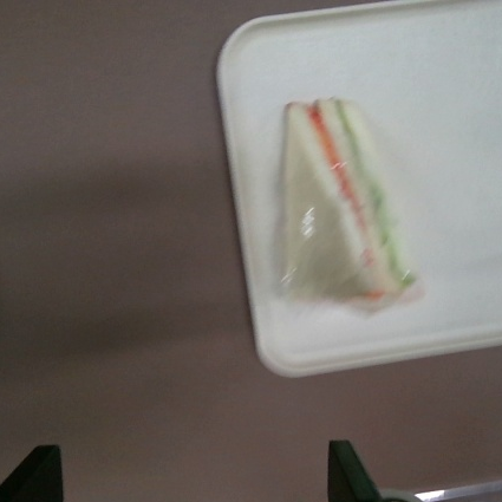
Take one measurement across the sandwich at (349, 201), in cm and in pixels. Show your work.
Real span ≈ 14.6 cm
Edge pixels: (349, 102), (349, 300)
Apparent span = 300 − 102 = 198 px
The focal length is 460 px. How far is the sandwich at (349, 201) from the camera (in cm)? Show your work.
Distance = focal length × real span ÷ apparent span = 460 × 14.6 ÷ 198 = 33.9 cm
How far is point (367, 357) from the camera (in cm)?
39.9
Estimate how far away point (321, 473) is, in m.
0.446
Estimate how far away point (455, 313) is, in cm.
39.0
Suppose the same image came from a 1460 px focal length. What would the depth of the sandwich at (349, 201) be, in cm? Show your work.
Distance = focal length × real span ÷ apparent span = 1460 × 14.6 ÷ 198 = 107.7 cm
